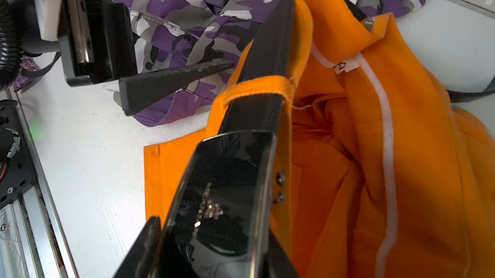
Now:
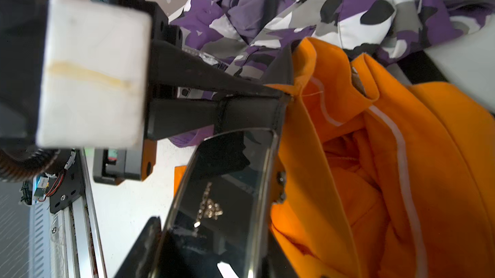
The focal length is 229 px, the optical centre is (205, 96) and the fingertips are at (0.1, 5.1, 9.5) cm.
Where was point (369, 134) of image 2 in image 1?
[350, 102]
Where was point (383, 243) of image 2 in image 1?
[358, 204]
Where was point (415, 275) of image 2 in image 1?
[385, 232]
